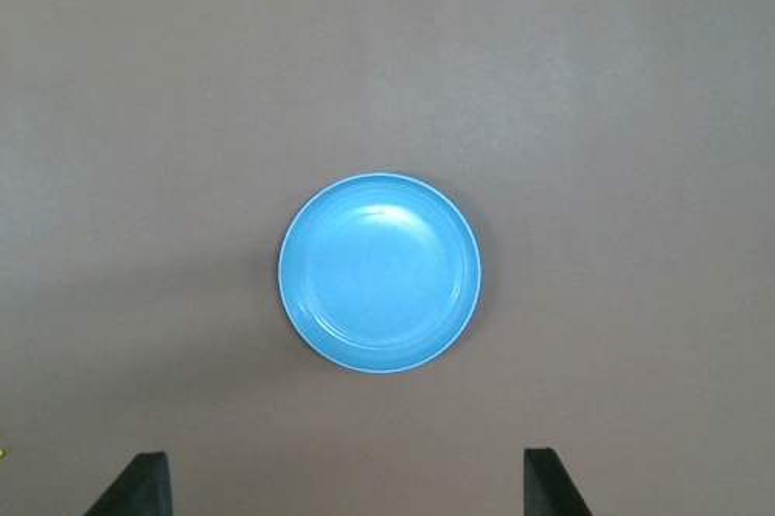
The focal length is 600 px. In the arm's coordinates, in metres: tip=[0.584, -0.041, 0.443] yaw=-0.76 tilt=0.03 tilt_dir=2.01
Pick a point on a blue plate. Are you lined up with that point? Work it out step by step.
Blue plate: pixel (381, 275)
Where the gripper would land: (388, 254)
Offset right in the picture: about -0.007 m
Offset up in the picture: about -0.022 m
Picture right, in the arm's axes = (cos(yaw), sin(yaw)) = (cos(-0.76), sin(-0.76)) = (0.725, -0.689)
Picture up, in the arm's axes = (-sin(yaw), cos(yaw)) = (0.689, 0.725)
Move = offset right * picture right + offset up * picture up = -0.007 * (0.725, -0.689) + (-0.022) * (0.689, 0.725) = (-0.020, -0.011) m
Goal = tip + move = (0.584, -0.041) + (-0.020, -0.011) = (0.564, -0.052) m
Distance to move = sqrt((-0.020)^2 + (-0.011)^2) = 0.023 m
Lined up (within 0.02 m)? 0.023 >= 0.02, so no
